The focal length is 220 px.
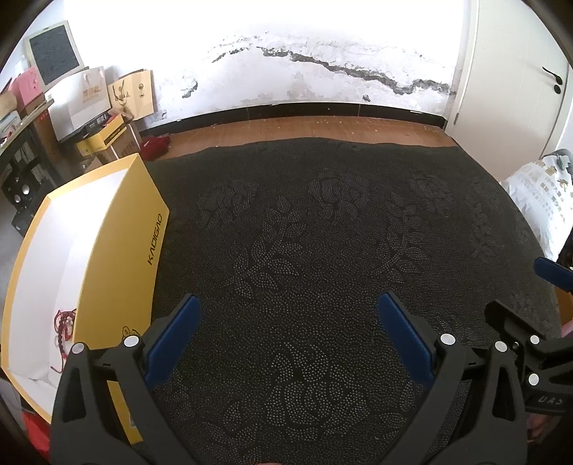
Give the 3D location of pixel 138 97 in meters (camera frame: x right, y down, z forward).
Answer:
(-0.969, -0.878, 0.986)

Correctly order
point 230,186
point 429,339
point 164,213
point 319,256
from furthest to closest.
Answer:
point 230,186 > point 164,213 > point 319,256 > point 429,339

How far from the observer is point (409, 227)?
0.849 feet

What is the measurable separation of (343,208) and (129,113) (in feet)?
5.059

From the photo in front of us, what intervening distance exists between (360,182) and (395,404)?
0.963ft

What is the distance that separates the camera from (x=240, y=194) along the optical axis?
11.91 inches

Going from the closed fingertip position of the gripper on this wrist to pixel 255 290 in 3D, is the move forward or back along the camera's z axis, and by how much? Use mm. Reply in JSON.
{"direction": "forward", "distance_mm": 89}

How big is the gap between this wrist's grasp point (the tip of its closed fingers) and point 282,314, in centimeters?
8.6

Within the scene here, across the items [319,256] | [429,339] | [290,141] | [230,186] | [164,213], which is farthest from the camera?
[290,141]

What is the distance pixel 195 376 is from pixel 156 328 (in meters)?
0.138

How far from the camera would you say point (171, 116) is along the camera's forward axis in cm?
128.6

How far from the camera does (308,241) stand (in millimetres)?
253

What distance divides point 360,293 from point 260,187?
0.642ft

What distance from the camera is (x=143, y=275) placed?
19.7 cm

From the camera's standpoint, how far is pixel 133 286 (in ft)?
0.568

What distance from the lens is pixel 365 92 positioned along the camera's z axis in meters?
1.243

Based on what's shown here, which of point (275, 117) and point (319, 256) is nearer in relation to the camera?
point (319, 256)

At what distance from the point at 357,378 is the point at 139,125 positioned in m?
1.912

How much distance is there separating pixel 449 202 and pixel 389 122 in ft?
4.667

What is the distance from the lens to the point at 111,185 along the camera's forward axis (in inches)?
8.85

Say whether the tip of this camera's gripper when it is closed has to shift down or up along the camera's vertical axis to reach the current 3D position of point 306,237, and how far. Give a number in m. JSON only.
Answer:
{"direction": "up", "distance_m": 0.027}

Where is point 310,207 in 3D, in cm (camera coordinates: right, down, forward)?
(3.1, -3.2, 28.5)

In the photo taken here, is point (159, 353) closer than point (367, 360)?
Yes

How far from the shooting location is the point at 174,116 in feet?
4.249

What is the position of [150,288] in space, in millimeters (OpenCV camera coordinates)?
(-154, 64, 209)

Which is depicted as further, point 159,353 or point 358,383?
point 358,383

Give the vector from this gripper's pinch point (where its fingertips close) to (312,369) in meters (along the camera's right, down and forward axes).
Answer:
(0.023, 0.090, 0.038)
